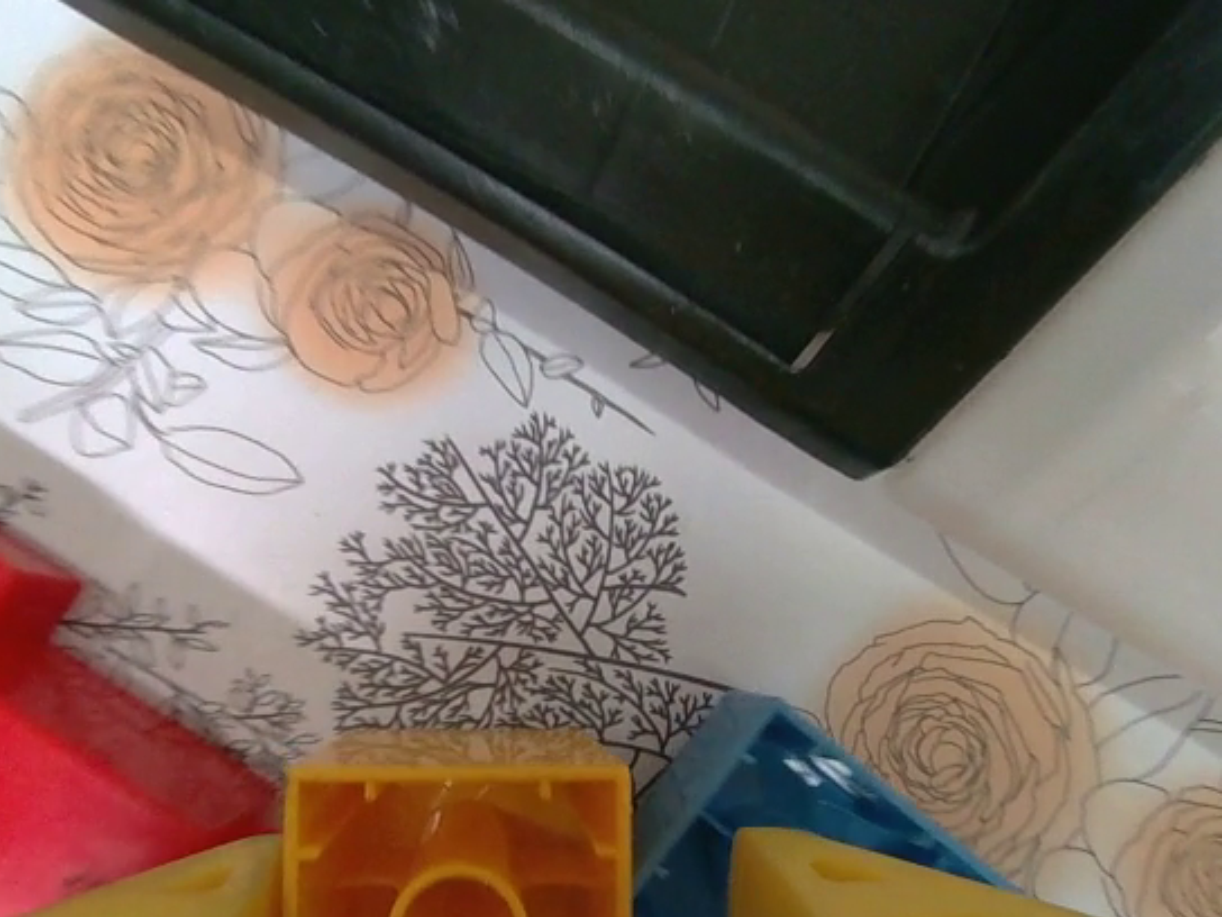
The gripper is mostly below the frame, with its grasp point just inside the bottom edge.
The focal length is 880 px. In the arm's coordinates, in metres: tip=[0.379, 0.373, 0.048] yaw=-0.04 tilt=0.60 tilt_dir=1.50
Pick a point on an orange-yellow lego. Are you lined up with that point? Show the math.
Orange-yellow lego: pixel (454, 859)
Where the gripper would land, going straight down: (521, 873)
Offset right in the image ≈ -0.006 m
Offset up in the image ≈ 0.004 m
Image right, in the arm's axes = (cos(yaw), sin(yaw)) = (cos(-0.04), sin(-0.04)) = (0.999, -0.040)
Image up, in the arm's axes = (-sin(yaw), cos(yaw)) = (0.040, 0.999)
Move = offset right · image right + offset up · image up = -0.006 · (0.999, -0.040) + 0.004 · (0.040, 0.999) = (-0.006, 0.004) m
New position = tip + move = (0.379, 0.373) + (-0.006, 0.004) = (0.373, 0.377) m
Distance to move = √((-0.006)² + 0.004²) = 0.007 m
Lined up (within 0.02 m)? 0.007 < 0.02, so yes
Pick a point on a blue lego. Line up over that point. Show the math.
Blue lego: pixel (735, 751)
Where the gripper would land, going straight down: (521, 873)
Offset right in the image ≈ 0.026 m
Offset up in the image ≈ 0.011 m
Image right, in the arm's axes = (cos(yaw), sin(yaw)) = (cos(-0.04), sin(-0.04)) = (0.999, -0.040)
Image up, in the arm's axes = (-sin(yaw), cos(yaw)) = (0.040, 0.999)
Move = offset right · image right + offset up · image up = 0.026 · (0.999, -0.040) + 0.011 · (0.040, 0.999) = (0.026, 0.010) m
New position = tip + move = (0.379, 0.373) + (0.026, 0.010) = (0.405, 0.383) m
Distance to move = √(0.026² + 0.010²) = 0.028 m
Lined up already (within 0.02 m)? 0.028 ≥ 0.02, so no
